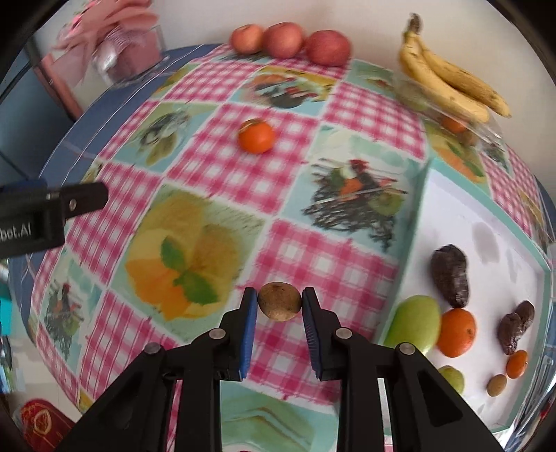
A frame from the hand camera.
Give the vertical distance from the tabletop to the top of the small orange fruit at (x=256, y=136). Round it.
3 centimetres
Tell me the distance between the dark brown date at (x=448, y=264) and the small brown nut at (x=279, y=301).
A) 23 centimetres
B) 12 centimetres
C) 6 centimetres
B
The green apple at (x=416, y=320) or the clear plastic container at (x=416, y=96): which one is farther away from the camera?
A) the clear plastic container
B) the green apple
A
